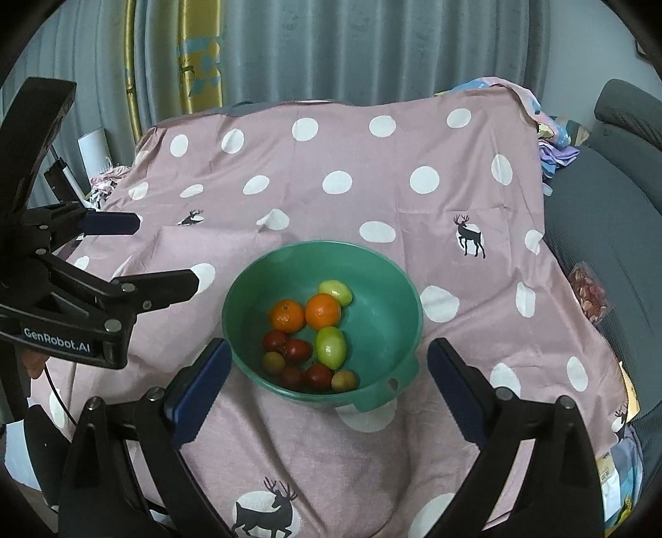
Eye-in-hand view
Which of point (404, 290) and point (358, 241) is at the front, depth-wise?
point (404, 290)
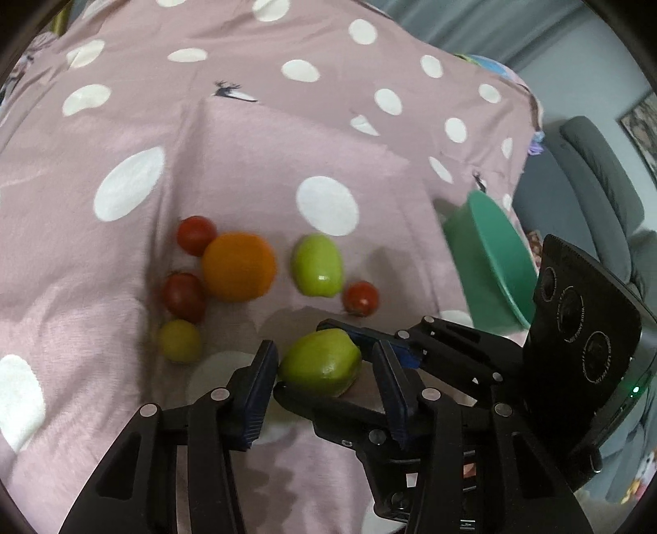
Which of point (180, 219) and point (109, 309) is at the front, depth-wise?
point (109, 309)
